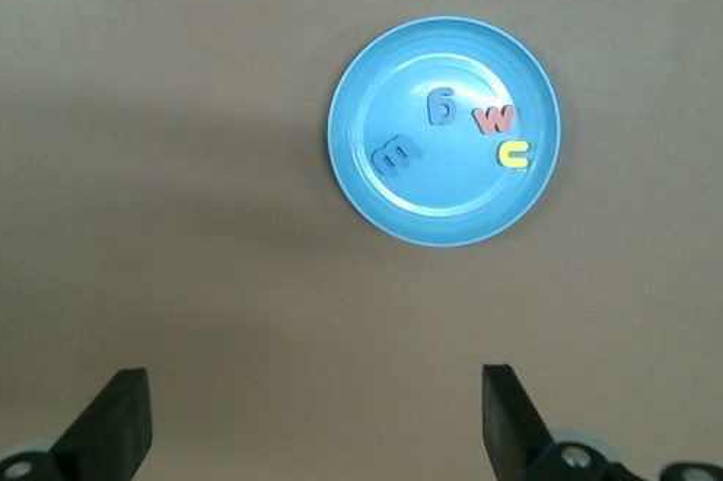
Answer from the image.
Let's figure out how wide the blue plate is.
about 19.7 cm

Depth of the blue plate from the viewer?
about 50.0 cm

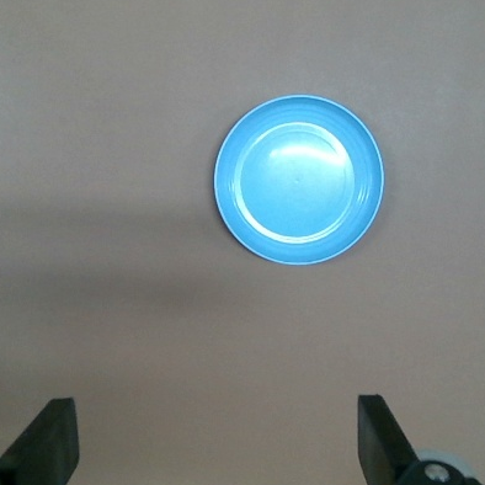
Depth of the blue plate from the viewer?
about 57.1 cm

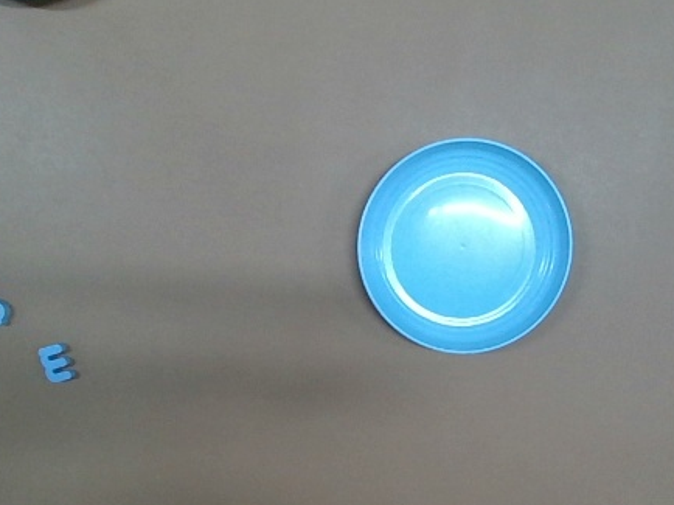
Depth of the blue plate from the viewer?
about 56.8 cm

